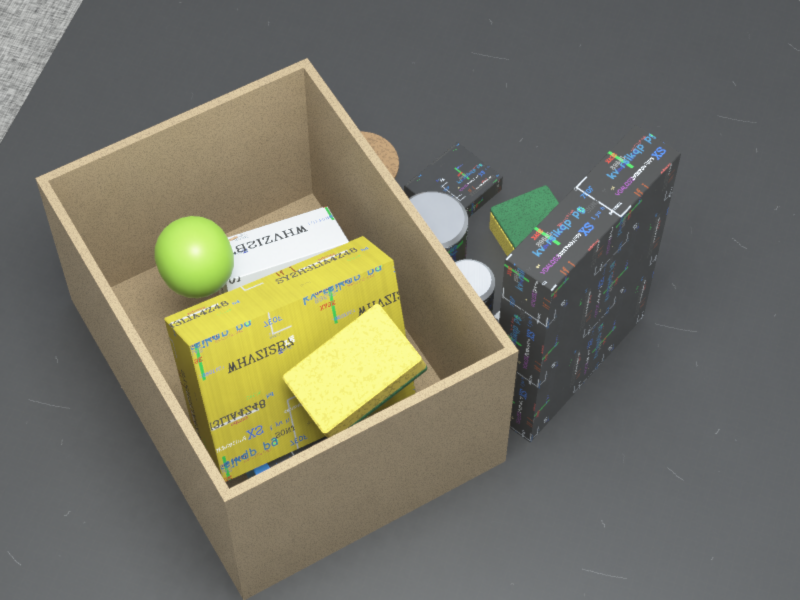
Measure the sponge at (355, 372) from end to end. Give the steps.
True size ≈ 11.4 cm
Endpoints: (306, 410), (403, 335)
Apparent size = √((403 - 306)² + (410 - 335)²) = 123 px
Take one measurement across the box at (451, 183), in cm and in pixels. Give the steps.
True size ≈ 7.4 cm
Endpoints: (433, 161), (475, 211)
Apparent size = √((475 - 433)² + (211 - 161)²) = 65 px
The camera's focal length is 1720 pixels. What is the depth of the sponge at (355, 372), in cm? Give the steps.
Distance from the camera = focal length × true size / apparent size = 1720 × 11.4 / 123 = 159.4 cm
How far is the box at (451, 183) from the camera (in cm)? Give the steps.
Distance from the camera = focal length × true size / apparent size = 1720 × 7.4 / 65 = 195.8 cm
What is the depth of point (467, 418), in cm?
162.1
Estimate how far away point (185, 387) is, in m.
1.64
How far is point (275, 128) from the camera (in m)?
1.80
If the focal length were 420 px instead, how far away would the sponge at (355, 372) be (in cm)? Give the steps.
Distance from the camera = focal length × true size / apparent size = 420 × 11.4 / 123 = 38.9 cm
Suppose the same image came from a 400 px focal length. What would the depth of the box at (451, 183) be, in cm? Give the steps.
Distance from the camera = focal length × true size / apparent size = 400 × 7.4 / 65 = 45.5 cm
